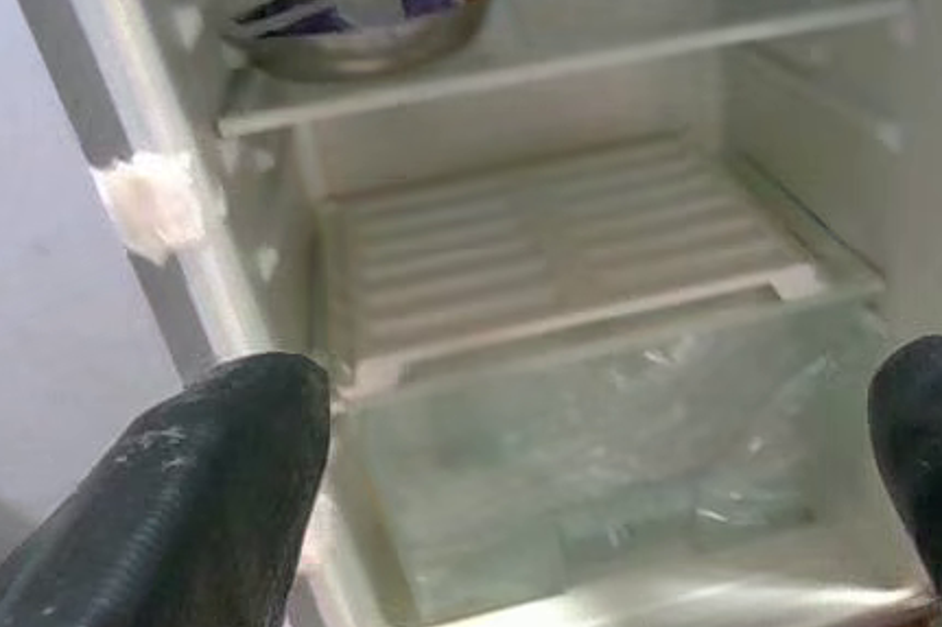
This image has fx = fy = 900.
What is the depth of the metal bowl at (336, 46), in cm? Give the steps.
Real size: about 12.4 cm
Opposite edges: (248, 56), (476, 31)
Apparent size = sqrt((476 - 248)^2 + (56 - 31)^2) = 229 px
Depth = focal length * real size / apparent size = 900 * 12.4 / 229 = 48.7 cm
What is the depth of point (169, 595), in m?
0.06
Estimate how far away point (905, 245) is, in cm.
55.8
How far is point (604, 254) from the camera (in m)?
0.62
